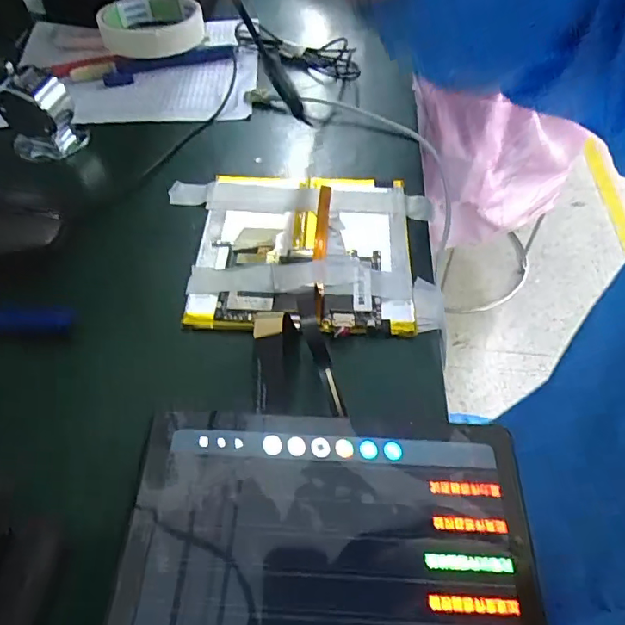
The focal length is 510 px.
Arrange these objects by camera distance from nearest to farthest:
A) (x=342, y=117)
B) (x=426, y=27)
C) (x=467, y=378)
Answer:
(x=426, y=27) → (x=342, y=117) → (x=467, y=378)

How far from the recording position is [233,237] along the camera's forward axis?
1.054ft

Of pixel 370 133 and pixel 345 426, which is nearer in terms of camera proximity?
pixel 345 426

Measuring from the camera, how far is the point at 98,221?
1.104 feet

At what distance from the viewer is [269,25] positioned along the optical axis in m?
0.459

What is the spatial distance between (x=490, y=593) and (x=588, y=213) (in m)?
1.410

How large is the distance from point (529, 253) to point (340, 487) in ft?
3.929

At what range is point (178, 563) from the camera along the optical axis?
0.623ft

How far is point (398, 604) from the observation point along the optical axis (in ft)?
0.602

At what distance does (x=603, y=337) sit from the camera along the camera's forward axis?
11.74 inches

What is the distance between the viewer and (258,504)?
20.3 cm

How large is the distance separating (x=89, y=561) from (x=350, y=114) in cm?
33.8

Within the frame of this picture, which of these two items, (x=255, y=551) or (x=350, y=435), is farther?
(x=350, y=435)

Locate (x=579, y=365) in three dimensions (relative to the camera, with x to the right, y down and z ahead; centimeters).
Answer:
(16.1, 3.2, 30.7)

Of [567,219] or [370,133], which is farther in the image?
[567,219]

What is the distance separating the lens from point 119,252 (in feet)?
1.068

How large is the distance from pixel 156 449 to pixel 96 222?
0.184 metres

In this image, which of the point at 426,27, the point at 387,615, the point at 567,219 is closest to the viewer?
the point at 387,615

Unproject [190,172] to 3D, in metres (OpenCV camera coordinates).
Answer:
(-0.087, -0.099, 0.363)

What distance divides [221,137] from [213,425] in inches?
9.63

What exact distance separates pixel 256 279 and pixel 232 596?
16.5 centimetres

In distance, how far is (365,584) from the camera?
0.614 ft

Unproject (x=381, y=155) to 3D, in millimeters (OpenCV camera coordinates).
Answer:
(51, -116, 376)
